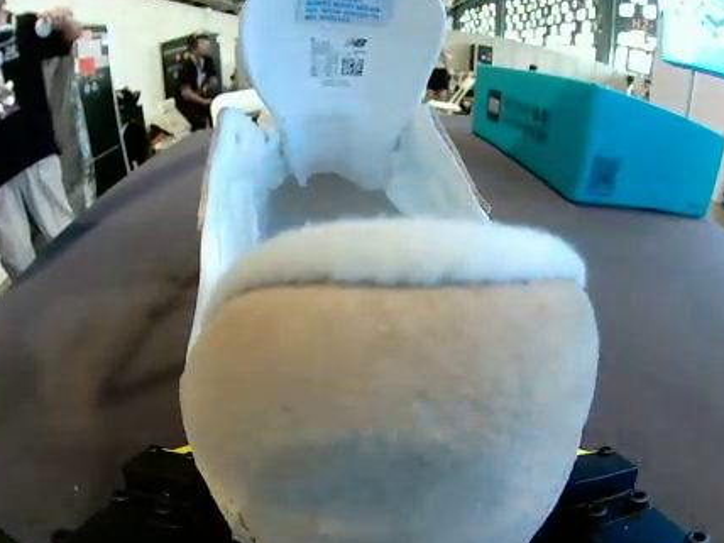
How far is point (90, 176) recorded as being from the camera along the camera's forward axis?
73.66 inches

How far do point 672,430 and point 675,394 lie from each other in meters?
0.027

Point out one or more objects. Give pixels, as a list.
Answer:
- tongue [344, 56]

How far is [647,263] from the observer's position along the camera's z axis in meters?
0.245

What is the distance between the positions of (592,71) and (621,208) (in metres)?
6.816

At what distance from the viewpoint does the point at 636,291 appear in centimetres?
21.1

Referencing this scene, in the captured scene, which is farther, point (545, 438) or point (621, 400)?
point (621, 400)

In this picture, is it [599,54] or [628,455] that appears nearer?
[628,455]

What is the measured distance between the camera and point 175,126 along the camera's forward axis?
3.575 metres

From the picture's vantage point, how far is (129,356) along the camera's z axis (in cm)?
17.5

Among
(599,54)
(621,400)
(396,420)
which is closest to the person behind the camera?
(396,420)

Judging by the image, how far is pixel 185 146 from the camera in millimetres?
665

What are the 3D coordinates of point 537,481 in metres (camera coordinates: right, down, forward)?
(0.029, 0.034, 0.046)

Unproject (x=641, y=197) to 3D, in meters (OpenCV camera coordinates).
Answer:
(0.350, -0.104, 0.342)

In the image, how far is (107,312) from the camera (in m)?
0.211

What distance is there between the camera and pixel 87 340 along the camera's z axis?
7.32 inches

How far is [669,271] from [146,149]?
3999 millimetres
